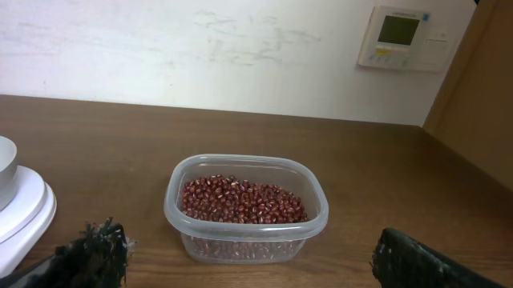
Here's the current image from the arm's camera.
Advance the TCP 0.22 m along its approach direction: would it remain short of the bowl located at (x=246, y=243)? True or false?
False

